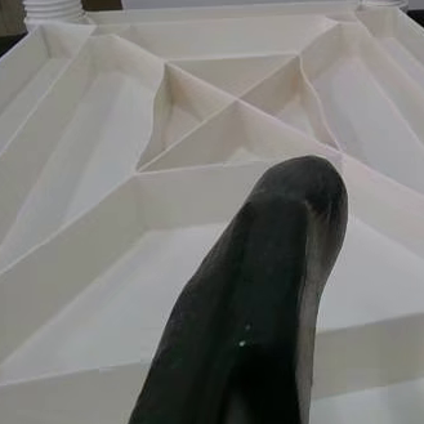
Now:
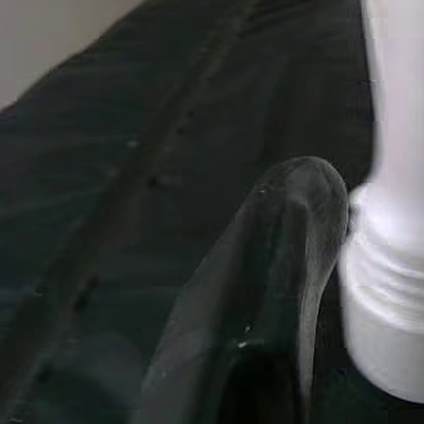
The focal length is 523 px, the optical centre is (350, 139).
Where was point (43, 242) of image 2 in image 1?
out of view
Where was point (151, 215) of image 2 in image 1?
out of view
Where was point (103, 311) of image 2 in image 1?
out of view
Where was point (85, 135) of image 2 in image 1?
out of view
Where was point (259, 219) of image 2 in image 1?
on the gripper
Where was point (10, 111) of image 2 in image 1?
out of view
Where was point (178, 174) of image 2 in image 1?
out of view
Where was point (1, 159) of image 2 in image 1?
out of view
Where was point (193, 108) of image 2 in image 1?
out of view
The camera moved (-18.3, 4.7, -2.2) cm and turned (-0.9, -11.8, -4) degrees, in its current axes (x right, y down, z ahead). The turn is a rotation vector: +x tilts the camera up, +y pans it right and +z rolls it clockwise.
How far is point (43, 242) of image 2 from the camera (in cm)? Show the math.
Match in image 1: out of view, so can't triangulate
Depth by eye ≈ 23.5 cm
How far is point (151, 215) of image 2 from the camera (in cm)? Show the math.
Match in image 1: out of view, so can't triangulate
Depth by eye ≈ 25.1 cm
